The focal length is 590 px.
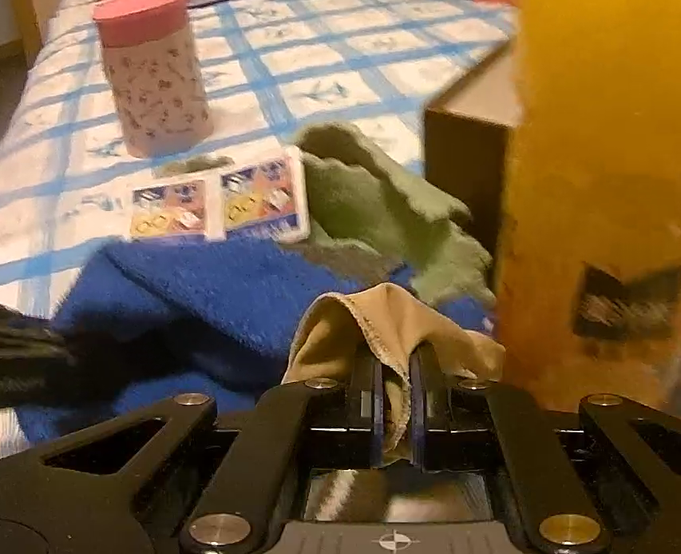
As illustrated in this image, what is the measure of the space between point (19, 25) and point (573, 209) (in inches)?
75.49

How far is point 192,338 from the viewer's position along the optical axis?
0.270 meters

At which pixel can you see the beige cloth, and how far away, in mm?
[388,316], 131 mm

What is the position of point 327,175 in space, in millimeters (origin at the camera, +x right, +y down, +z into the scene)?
(-7, -50, 295)

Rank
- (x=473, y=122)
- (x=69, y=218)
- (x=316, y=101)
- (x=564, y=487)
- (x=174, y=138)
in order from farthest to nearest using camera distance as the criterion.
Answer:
1. (x=316, y=101)
2. (x=174, y=138)
3. (x=69, y=218)
4. (x=473, y=122)
5. (x=564, y=487)

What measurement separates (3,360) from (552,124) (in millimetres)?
180

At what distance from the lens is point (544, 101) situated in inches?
6.43

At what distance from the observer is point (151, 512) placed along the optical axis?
6.7cm

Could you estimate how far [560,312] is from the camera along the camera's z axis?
0.620ft

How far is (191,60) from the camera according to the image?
0.495 metres

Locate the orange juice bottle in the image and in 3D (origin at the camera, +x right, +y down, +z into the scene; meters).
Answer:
[634,141], at (0.080, -0.036, 0.146)

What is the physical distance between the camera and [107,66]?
47.6 cm

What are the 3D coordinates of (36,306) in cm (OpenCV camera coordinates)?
(-20.9, 2.4, 37.1)

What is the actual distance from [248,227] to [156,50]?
10.29 inches

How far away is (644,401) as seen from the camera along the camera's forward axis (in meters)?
0.204

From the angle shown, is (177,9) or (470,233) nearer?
(470,233)

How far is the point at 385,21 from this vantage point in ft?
2.495

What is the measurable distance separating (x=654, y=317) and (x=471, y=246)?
0.374 feet

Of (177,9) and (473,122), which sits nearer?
(473,122)
